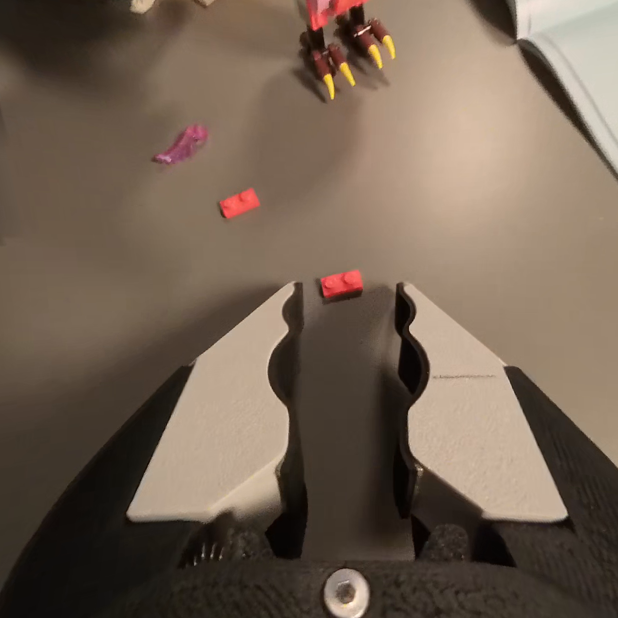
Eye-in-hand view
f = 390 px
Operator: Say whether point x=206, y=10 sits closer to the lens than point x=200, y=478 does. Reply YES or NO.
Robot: NO
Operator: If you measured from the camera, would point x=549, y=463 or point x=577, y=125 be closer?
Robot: point x=549, y=463
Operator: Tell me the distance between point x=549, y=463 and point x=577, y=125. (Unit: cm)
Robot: 17.0
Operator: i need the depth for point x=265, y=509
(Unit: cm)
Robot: 7.1
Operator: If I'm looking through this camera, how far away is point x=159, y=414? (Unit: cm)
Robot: 8.5
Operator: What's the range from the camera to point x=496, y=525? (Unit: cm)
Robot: 5.8
